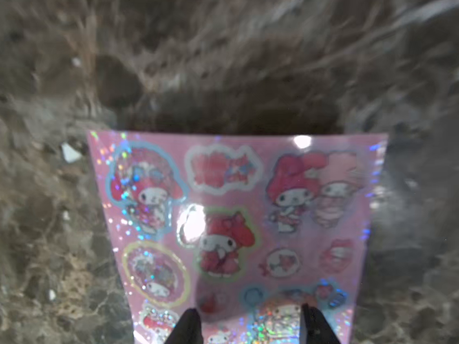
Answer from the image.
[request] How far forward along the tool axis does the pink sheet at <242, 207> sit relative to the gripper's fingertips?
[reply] 1.2 centimeters.
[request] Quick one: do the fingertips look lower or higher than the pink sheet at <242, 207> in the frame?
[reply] Lower.
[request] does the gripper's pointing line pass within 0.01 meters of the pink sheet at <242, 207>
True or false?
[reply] False.
